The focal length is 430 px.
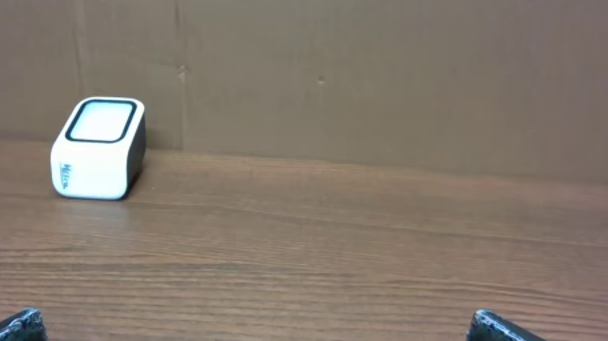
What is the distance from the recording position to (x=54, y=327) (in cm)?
30.8

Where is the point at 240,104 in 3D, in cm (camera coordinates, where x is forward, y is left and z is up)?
(60.8, 9.1, 9.3)

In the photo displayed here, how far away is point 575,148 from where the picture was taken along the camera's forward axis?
634mm

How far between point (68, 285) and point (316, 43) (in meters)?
0.411

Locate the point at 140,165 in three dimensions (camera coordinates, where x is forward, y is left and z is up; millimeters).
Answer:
(544, 213, 6)

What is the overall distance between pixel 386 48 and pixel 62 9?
43.8 cm

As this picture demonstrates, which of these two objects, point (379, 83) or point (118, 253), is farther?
point (379, 83)

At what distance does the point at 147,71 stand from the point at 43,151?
0.637ft

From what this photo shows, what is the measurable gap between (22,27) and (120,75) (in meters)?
0.152

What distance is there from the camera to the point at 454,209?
21.26 inches

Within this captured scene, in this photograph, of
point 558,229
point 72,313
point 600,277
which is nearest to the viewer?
point 72,313

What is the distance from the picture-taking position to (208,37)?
1.871 ft

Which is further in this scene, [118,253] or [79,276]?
[118,253]

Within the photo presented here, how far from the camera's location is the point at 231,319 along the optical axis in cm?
33.9

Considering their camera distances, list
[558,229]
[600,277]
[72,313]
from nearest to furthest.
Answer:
[72,313]
[600,277]
[558,229]

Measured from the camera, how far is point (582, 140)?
0.629 meters

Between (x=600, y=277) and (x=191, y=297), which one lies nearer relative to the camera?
(x=191, y=297)

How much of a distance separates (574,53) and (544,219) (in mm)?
214

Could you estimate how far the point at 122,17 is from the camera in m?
0.559

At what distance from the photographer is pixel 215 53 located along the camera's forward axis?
579 millimetres

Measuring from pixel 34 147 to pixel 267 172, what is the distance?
0.353 m

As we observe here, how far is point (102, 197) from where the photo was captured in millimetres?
481

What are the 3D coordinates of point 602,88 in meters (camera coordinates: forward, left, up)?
(0.599, -0.379, 0.105)
